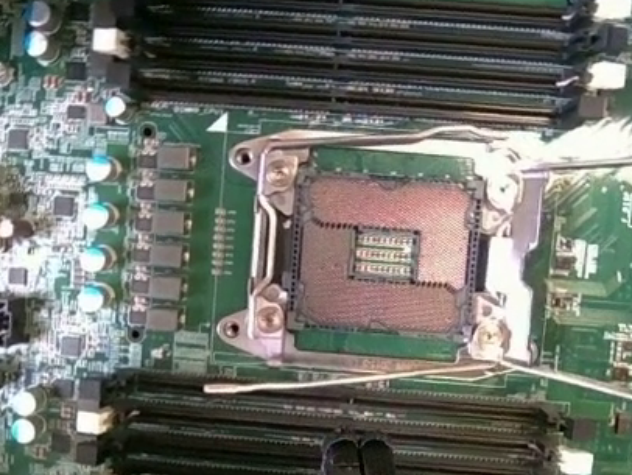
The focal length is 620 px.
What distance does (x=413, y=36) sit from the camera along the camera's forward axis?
196 millimetres

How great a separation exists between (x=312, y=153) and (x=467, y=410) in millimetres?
96

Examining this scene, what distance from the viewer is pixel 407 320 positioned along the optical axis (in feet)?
0.641

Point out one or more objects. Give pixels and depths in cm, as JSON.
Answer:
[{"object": "processor socket", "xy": [385, 249], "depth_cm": 19.7}]

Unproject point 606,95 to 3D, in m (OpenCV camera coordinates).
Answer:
(0.086, -0.042, 0.184)

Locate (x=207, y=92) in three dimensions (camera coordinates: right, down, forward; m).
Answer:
(-0.034, -0.046, 0.198)

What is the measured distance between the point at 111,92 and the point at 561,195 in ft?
0.487

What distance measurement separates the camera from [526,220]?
0.187 meters

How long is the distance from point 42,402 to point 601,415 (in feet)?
0.603

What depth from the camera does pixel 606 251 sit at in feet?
0.640

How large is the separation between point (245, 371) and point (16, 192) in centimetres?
9.6

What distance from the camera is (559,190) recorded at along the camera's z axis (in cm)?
19.5

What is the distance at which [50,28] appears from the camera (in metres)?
0.200

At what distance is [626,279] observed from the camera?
19.5 cm

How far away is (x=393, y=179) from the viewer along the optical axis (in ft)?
0.644
